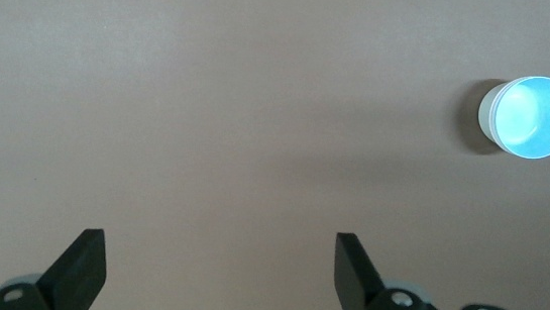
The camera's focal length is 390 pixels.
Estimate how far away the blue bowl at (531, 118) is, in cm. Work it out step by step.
Physical size ≈ 11.7 cm
Edges: (521, 78), (521, 157)
Size in the image = 157 - 78 = 79 px
Depth = focal length × physical size / size in the image = 390 × 11.7 / 79 = 57.8 cm
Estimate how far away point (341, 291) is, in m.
0.141
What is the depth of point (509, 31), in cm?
60.3
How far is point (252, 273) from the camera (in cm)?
62.7
